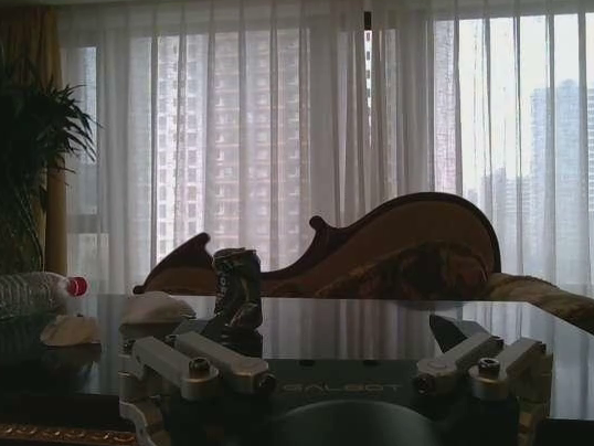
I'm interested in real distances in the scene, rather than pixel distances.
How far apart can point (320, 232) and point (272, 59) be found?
124.9 centimetres

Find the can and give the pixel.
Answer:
(237, 285)

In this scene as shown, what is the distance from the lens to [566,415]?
0.929ft

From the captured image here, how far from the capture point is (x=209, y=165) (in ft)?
8.728

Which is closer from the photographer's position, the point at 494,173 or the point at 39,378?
the point at 39,378

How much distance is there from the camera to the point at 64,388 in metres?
0.335

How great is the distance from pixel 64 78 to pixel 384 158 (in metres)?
2.124

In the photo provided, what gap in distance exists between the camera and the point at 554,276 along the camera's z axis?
2.359 metres

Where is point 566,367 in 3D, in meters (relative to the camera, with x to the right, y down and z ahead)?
(0.247, 0.132, 0.385)

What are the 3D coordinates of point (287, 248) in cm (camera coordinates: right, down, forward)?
(-5.4, 15.4, 258.8)

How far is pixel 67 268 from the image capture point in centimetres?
273.9

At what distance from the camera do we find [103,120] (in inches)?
110.02

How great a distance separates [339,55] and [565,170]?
145.6 centimetres

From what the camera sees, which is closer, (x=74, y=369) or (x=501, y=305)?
(x=74, y=369)

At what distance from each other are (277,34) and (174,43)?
65.4 cm

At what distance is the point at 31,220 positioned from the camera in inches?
83.71

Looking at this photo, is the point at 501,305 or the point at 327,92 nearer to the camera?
the point at 501,305

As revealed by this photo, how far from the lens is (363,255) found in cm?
189.3
